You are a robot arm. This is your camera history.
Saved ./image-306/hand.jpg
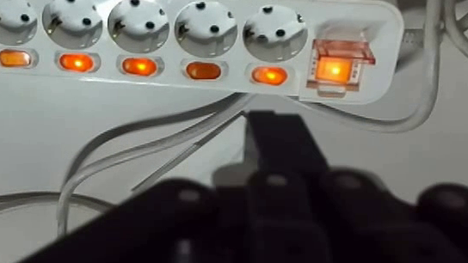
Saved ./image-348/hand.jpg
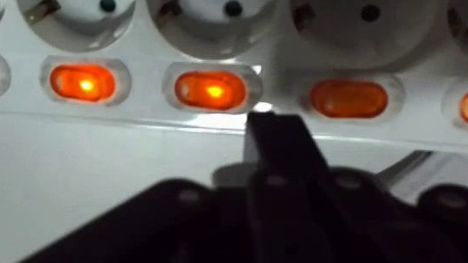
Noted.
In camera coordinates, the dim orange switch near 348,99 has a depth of 0.194 m.
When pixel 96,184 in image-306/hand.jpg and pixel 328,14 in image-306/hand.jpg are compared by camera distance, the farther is pixel 96,184 in image-306/hand.jpg.
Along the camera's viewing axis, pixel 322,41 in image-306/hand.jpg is 0.389 m out.
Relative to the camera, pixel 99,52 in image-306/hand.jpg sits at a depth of 0.399 m.
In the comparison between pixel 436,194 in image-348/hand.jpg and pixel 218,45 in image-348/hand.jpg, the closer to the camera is pixel 436,194 in image-348/hand.jpg.
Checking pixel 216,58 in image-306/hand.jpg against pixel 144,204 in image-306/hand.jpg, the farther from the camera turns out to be pixel 216,58 in image-306/hand.jpg.
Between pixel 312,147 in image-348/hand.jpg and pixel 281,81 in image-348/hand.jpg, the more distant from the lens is pixel 281,81 in image-348/hand.jpg.
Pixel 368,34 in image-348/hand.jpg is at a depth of 0.197 m.
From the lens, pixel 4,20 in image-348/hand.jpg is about 0.192 m away.
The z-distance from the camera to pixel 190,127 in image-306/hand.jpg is 0.478 m.
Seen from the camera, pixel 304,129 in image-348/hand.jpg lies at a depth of 0.160 m.
